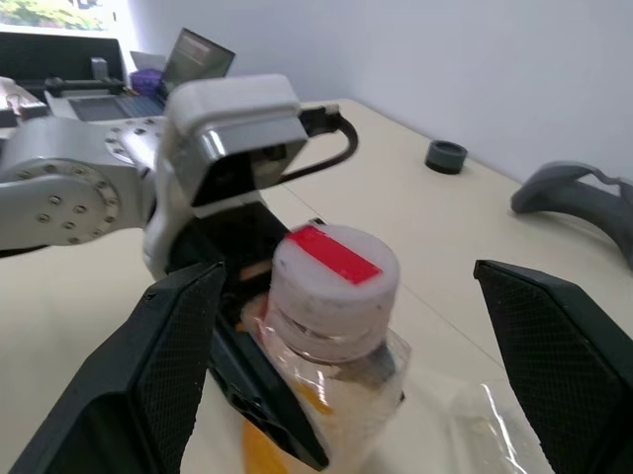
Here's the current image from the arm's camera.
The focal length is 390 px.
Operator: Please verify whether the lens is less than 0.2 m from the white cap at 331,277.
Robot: Yes.
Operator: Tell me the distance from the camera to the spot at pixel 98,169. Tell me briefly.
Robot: Around 0.175 m.
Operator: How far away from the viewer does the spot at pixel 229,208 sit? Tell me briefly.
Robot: The depth is 0.158 m.
